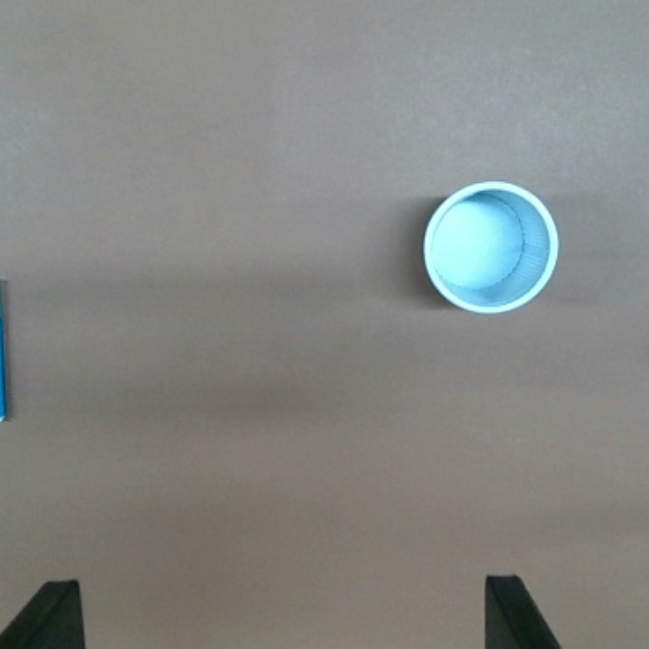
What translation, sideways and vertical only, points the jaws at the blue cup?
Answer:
Right 5.8 inches / up 3.5 inches.
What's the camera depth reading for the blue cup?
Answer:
21.9 inches.
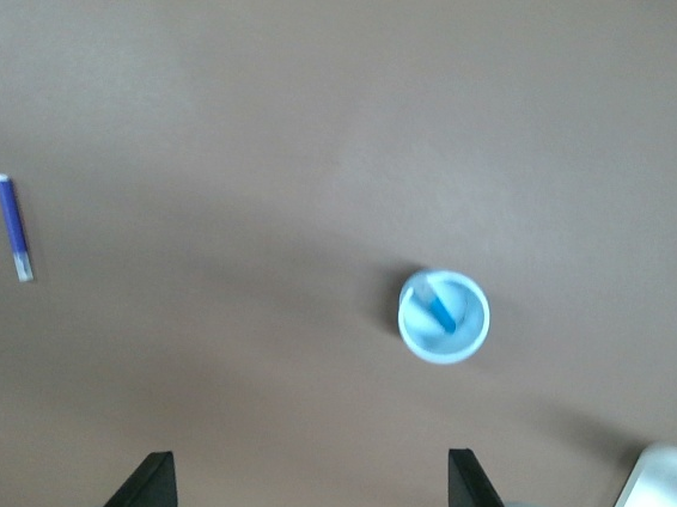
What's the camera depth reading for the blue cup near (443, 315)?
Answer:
21.6 inches.
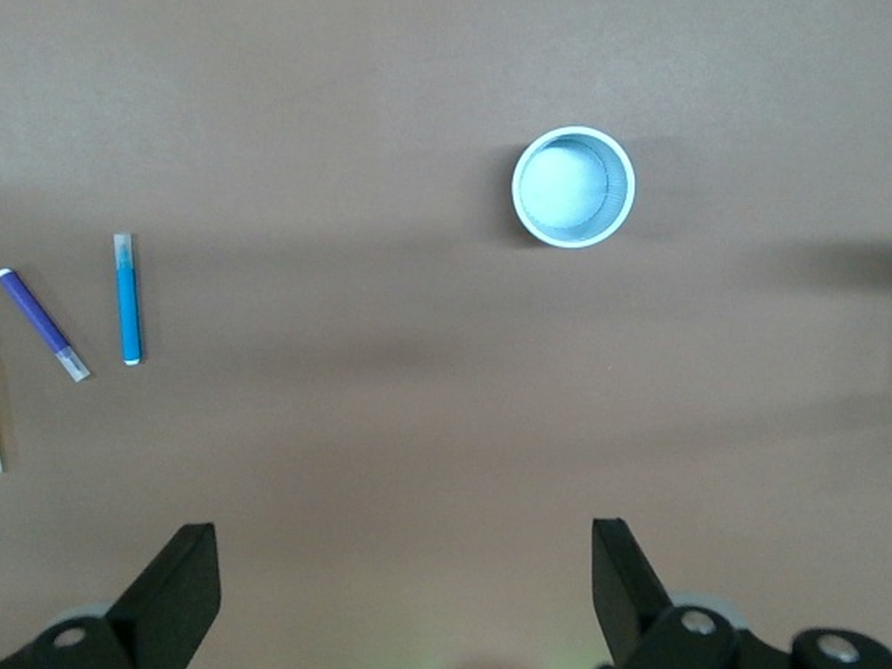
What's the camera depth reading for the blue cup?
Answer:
22.1 inches.
